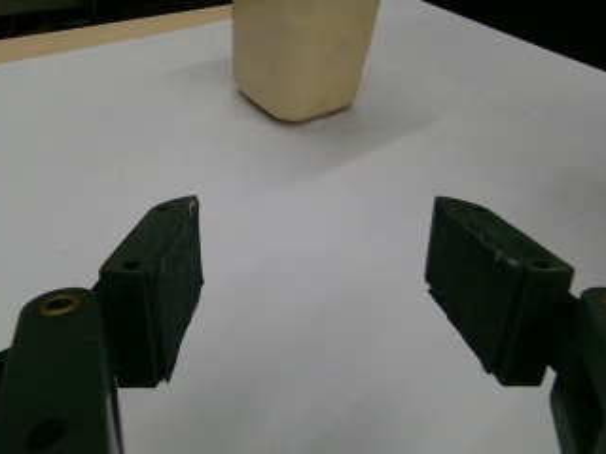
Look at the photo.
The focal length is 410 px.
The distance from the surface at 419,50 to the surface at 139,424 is 437 millimeters.
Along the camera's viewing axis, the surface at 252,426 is 155 millimeters out.
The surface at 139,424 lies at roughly 150 millimeters from the camera.
